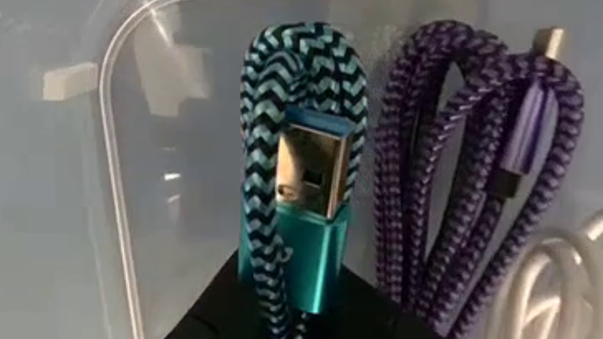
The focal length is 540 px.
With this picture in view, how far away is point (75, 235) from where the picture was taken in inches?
4.76

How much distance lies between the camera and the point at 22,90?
0.111m

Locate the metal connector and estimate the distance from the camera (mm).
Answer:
(302,247), 81 mm

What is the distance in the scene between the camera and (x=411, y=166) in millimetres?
118

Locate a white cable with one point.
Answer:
(572, 295)

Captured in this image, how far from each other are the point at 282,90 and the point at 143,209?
0.193ft

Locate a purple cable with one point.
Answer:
(476,152)

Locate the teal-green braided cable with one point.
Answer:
[300, 121]

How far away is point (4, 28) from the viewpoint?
0.107m

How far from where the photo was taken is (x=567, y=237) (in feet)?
0.450

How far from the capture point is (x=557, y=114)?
0.117 meters

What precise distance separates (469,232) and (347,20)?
0.052 m

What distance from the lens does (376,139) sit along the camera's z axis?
0.118 metres

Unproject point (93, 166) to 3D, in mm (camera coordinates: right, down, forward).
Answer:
(-47, -1, 117)

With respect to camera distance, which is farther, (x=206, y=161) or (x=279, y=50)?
(x=206, y=161)

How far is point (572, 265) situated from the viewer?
139mm

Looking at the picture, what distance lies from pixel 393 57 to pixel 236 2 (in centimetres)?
3.6

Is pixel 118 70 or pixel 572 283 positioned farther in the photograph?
pixel 572 283

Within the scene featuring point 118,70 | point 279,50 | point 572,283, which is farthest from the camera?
point 572,283

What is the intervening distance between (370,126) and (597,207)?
0.199 ft

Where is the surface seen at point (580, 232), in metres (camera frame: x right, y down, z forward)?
(0.066, 0.015, 0.138)
